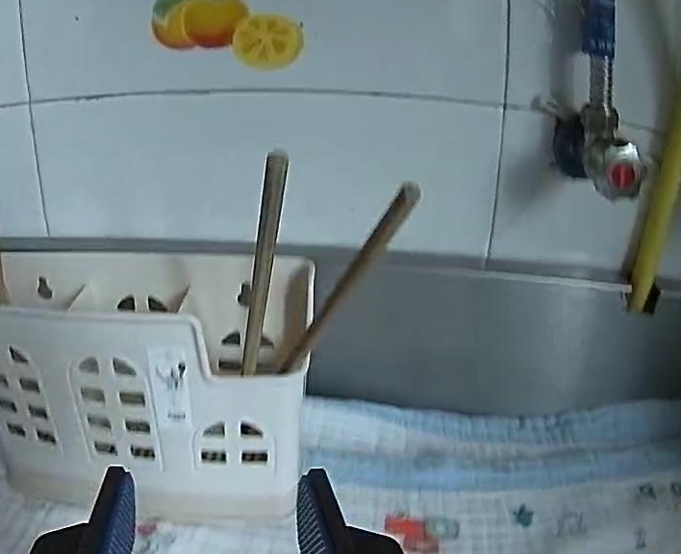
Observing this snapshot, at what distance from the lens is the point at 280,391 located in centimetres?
28.8

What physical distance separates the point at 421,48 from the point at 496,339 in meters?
0.204

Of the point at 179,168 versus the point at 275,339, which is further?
the point at 179,168

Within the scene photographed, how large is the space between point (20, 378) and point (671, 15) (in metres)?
0.478

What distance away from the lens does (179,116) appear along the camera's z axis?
38.5 cm

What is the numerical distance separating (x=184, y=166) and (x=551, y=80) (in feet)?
0.854

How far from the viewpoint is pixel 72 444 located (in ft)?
0.985

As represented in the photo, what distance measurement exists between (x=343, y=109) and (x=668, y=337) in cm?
29.6

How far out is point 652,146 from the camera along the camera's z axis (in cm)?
37.9

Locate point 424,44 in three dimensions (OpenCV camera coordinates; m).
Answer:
(0.060, -0.149, 0.362)

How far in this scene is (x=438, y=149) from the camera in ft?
1.281

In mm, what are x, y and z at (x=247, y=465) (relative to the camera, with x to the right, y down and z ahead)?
(-49, 102, 307)

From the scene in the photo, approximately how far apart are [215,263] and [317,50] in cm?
15.8

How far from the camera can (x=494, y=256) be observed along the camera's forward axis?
1.379 feet

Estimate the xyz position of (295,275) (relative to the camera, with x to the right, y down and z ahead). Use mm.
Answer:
(-24, -1, 316)

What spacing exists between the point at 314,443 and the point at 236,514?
8.7 cm

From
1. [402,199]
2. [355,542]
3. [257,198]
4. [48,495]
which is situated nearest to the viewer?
[355,542]

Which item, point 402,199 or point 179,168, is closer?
point 402,199

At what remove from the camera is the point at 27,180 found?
403mm

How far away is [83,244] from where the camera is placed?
414 millimetres

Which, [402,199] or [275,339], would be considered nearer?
[402,199]

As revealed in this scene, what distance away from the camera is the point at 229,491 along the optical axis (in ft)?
1.031

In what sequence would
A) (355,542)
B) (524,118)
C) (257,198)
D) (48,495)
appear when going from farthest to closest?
1. (257,198)
2. (524,118)
3. (48,495)
4. (355,542)
